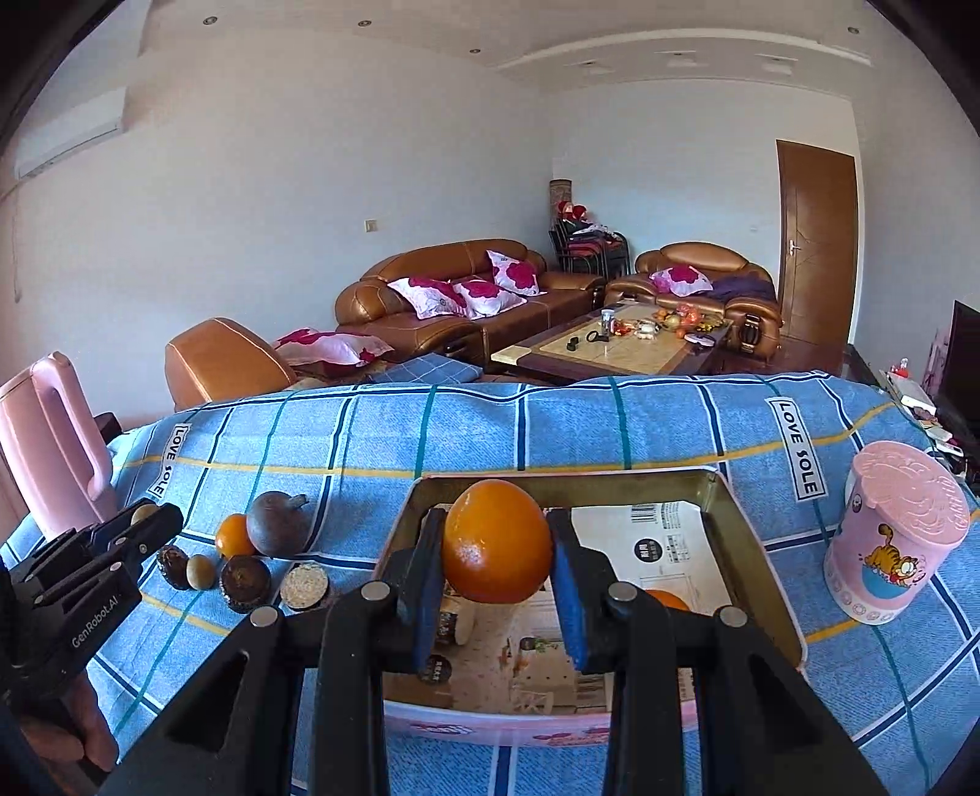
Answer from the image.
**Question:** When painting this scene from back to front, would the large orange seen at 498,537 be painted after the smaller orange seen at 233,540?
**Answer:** yes

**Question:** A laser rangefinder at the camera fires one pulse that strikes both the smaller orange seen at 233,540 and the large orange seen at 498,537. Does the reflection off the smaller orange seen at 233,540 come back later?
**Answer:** yes

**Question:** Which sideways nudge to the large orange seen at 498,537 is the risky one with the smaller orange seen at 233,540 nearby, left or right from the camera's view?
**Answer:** left

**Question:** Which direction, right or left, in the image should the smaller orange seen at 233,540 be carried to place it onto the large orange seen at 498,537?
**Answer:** right

